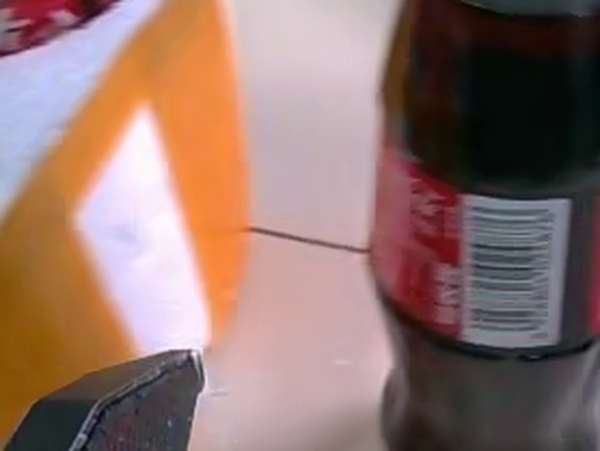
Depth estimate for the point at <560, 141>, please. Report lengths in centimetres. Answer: 12.4 cm
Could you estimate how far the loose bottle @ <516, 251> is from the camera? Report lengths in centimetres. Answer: 13.2 cm
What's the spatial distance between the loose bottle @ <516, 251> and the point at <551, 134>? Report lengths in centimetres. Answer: 1.9 cm
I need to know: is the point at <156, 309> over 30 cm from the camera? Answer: no
